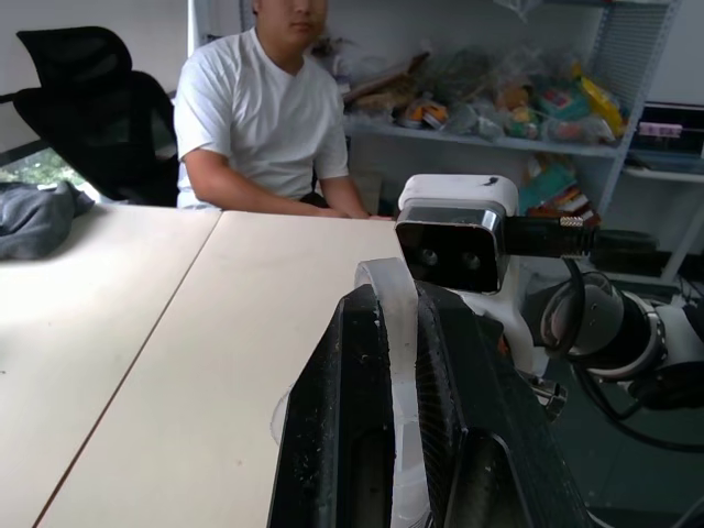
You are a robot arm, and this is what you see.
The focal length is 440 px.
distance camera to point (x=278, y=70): 93.0 cm
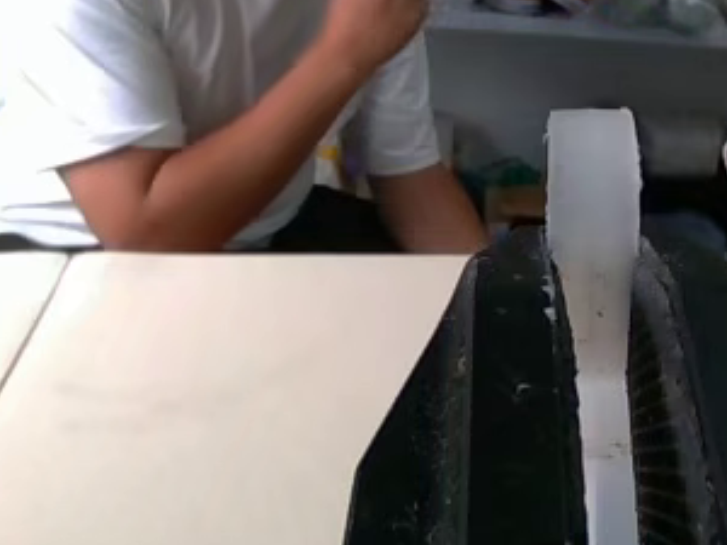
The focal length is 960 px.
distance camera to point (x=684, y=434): 6.6 cm
